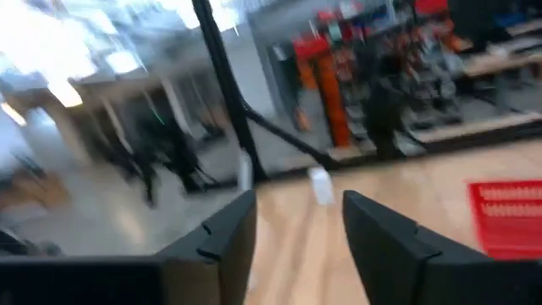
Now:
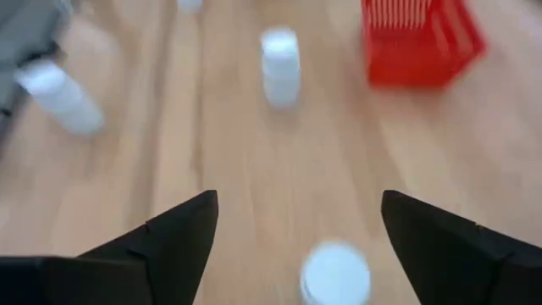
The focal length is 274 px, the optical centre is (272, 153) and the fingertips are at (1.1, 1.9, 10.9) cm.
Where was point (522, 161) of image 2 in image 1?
out of view
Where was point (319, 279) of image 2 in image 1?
out of view
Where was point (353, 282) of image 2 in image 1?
out of view
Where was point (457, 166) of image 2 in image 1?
out of view
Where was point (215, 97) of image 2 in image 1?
[337, 276]
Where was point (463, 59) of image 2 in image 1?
out of view
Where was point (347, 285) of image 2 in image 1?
out of view
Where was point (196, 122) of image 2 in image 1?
[319, 294]
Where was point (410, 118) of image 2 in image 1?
out of view
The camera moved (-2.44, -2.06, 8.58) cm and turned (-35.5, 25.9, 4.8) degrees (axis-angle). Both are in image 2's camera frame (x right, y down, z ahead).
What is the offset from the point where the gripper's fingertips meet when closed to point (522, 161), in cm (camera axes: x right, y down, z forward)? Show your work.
Match in image 1: out of view, so can't triangulate
Estimated depth ≈ 25.4 cm
Right of the camera ≈ 23.5 cm
Down from the camera ≈ 0.7 cm
Offset = (right, down, depth) - fingertips = (23.5, 0.7, 25.4) - (1.1, 1.9, 10.9) = (22.4, -1.2, 14.5) cm
Is that point where the fingertips would close? no
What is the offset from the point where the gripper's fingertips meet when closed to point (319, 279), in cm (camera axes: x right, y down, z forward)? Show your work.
Match in image 1: out of view, so can't triangulate
Estimated depth ≈ 16.9 cm
Right of the camera = (x - centre x) · depth / focal length = (319 - 272) · 16.9 / 274 = 2.9 cm
Down from the camera = (y - centre y) · depth / focal length = (279 - 153) · 16.9 / 274 = 7.8 cm
Offset = (right, down, depth) - fingertips = (2.9, 7.8, 16.9) - (1.1, 1.9, 10.9) = (1.8, 5.9, 6.0) cm
Is that point where the fingertips would close? no
